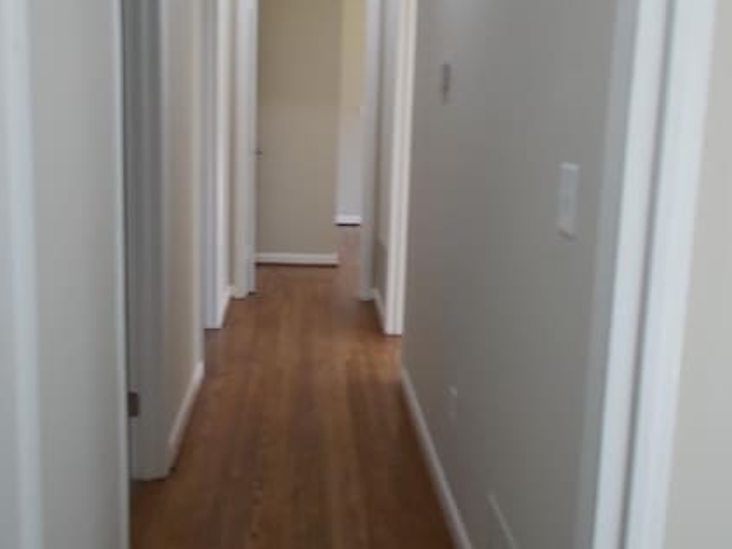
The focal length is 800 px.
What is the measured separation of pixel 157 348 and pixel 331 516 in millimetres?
850

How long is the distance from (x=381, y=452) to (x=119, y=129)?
185 centimetres

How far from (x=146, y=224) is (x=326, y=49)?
4.14 m

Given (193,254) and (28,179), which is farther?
(193,254)

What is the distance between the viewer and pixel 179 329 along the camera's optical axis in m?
3.30

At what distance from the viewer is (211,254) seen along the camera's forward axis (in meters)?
4.77

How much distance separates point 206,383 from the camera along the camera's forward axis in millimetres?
4051

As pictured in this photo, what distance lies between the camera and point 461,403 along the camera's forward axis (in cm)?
260

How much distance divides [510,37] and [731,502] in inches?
49.7

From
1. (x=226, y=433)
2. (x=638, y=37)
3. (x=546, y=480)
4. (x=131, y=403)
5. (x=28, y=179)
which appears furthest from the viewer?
(x=226, y=433)

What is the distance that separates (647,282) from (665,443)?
0.23 m

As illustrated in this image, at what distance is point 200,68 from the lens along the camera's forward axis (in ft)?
13.3

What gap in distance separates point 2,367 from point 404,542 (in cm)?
170

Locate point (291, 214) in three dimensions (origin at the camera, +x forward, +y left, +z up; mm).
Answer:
(6726, 629, 506)

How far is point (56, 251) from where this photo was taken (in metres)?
1.59

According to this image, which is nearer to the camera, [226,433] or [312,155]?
[226,433]

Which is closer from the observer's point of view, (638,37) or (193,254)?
(638,37)

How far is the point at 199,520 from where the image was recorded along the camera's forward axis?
108 inches

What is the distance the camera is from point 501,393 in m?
2.08

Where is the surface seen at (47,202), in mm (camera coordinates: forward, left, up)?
(1518, 608, 138)

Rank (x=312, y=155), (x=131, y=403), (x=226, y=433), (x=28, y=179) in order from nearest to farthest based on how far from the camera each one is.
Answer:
(x=28, y=179) < (x=131, y=403) < (x=226, y=433) < (x=312, y=155)

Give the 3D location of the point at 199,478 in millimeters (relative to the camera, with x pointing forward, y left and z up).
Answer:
(3049, 630, -769)

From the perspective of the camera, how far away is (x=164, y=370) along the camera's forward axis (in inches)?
115
